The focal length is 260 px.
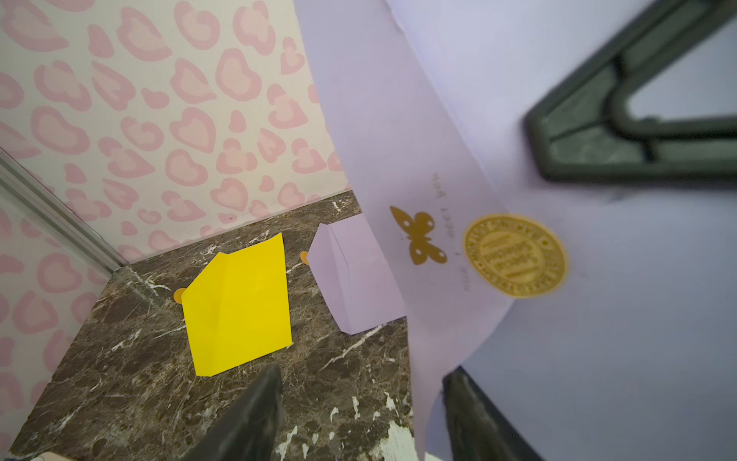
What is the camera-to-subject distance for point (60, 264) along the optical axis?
1.561 ft

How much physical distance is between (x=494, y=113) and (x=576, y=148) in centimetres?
1.8

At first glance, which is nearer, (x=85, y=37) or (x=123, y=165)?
(x=85, y=37)

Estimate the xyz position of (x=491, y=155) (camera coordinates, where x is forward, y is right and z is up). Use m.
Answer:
(0.061, 0.031, 0.016)

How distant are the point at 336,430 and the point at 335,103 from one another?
29.9 centimetres

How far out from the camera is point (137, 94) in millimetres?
415

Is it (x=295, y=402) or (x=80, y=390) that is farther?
(x=80, y=390)

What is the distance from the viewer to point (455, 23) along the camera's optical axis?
0.064m

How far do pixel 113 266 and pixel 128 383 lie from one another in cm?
31.2

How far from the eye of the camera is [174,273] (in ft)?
1.615

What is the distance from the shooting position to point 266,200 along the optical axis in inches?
22.62

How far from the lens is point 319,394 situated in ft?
0.970

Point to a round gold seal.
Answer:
(514, 256)

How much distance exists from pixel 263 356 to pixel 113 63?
0.463m

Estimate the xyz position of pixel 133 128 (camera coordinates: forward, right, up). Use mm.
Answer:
(440, -387, 163)

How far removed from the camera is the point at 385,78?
0.238 feet

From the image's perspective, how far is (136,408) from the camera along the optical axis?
327mm

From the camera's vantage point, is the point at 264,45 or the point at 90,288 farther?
the point at 90,288
